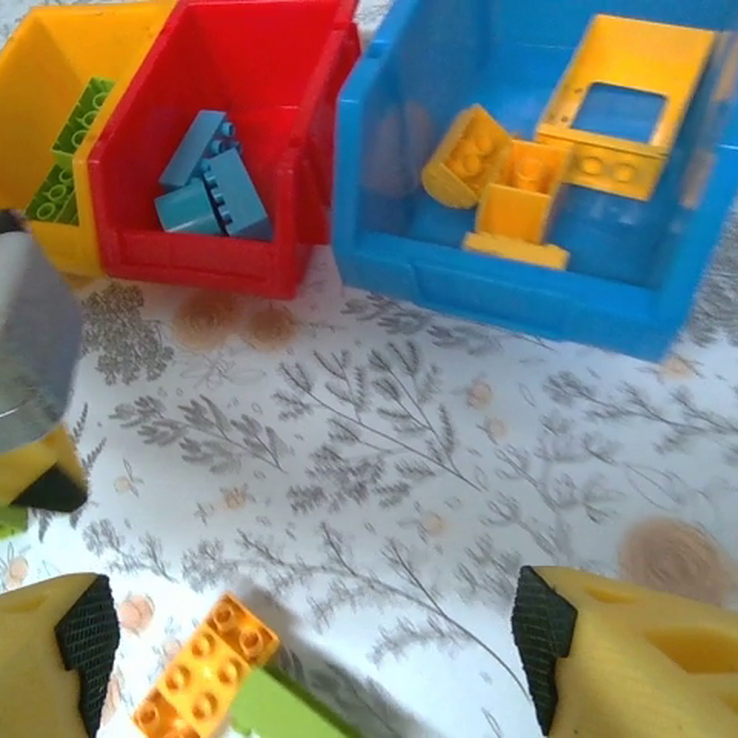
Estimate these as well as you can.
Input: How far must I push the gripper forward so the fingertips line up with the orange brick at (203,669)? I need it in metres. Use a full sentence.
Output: To be level with the orange brick at (203,669), the gripper must still advance 0.101 meters.
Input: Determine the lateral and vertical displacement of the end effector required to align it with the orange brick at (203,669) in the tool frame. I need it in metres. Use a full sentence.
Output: Aiming the tool tip at the orange brick at (203,669) without moving forward requires 0.043 meters left and 0.144 meters down.
